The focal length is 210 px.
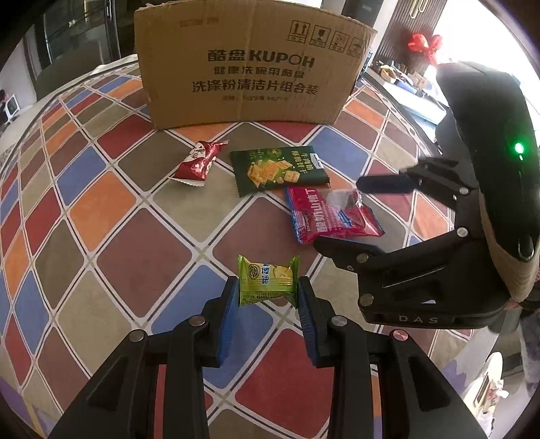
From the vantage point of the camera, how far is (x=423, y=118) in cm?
194.0

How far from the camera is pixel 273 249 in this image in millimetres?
158

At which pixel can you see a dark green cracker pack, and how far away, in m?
[278, 170], 0.179 m

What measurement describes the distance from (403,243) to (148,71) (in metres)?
0.301

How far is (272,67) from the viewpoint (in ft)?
0.507

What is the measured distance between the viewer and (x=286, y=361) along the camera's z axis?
0.402 ft

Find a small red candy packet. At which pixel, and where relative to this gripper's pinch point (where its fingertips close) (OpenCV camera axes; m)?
(197, 163), offset (-0.058, -0.090, 0.030)

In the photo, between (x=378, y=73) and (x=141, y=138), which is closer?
(x=141, y=138)

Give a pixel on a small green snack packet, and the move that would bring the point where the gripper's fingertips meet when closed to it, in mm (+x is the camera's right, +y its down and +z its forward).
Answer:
(268,282), offset (1, -5, -17)

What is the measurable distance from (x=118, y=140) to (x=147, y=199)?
114 mm

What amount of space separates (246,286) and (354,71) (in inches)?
9.25

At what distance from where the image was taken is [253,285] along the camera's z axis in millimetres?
114

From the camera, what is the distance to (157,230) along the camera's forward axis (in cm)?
15.0

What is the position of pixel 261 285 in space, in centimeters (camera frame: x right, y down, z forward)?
(-0.4, 3.1, 11.4)

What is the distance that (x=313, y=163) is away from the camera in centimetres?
18.7

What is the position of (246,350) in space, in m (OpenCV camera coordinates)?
(-0.014, 0.082, 0.123)

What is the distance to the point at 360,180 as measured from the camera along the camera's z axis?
0.550 feet

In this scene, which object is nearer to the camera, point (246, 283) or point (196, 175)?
point (246, 283)

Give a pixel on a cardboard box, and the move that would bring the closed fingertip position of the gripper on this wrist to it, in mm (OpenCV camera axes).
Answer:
(249, 63), offset (-16, -190, 18)

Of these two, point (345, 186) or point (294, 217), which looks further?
point (345, 186)

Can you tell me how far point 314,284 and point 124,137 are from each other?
0.868 feet
